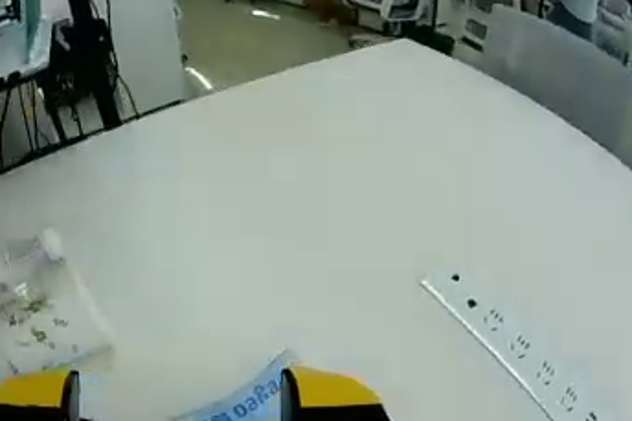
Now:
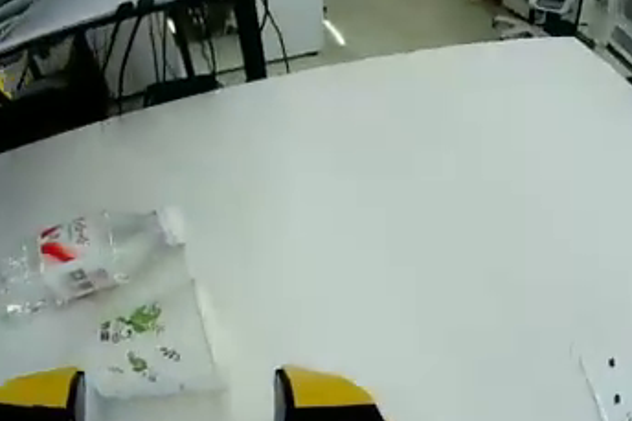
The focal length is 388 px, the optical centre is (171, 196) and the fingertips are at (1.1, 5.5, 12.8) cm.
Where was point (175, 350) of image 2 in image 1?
[68, 329]
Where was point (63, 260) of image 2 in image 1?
out of view
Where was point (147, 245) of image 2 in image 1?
[35, 262]
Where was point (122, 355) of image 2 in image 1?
[28, 337]
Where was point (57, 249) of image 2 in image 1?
out of view
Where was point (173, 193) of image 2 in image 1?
[52, 225]
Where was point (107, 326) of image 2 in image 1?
[13, 317]
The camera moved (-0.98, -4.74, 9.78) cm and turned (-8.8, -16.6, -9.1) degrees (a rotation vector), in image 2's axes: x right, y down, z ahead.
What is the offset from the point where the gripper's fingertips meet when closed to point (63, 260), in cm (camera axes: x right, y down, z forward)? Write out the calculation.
In image 1: out of view, so can't triangulate
Depth by eye ≈ 27.8 cm
Right of the camera ≈ -8.1 cm
Down from the camera ≈ 4.7 cm
Offset = (right, down, depth) - fingertips = (-8.1, 4.7, 27.8) - (1.1, 5.5, 12.8) = (-9.2, -0.8, 15.0) cm
Between the fingers? no
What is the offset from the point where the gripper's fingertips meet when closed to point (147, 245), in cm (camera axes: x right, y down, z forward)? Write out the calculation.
In image 1: (35, 262)
Lens distortion: small
With the camera's turn undone = (35, 262) rotated by (8.8, 16.6, 9.1) degrees = (150, 187)
Disparity in y = 187 - 245 = -58 px
Pixels from centre = 187 - 196 = -9 px
Depth = (focal length · move down - pixels from centre · move ahead) / disparity = (388 · (-4.74) - (-9) · 9.78) / (-58) = (-1839.12 - (-88.02)) / (-58) = -1751.1 / (-58) = 30.2 cm
Right of the camera = (x - centre x) · depth / focal length = (147 - 171) · 30.2 / 388 = -1.9 cm
Down from the camera = (y - centre y) · depth / focal length = (245 - 196) · 30.2 / 388 = 3.8 cm
Offset = (right, down, depth) - fingertips = (-1.9, 3.8, 30.2) - (1.1, 5.5, 12.8) = (-3.0, -1.7, 17.4) cm
Between the fingers? no
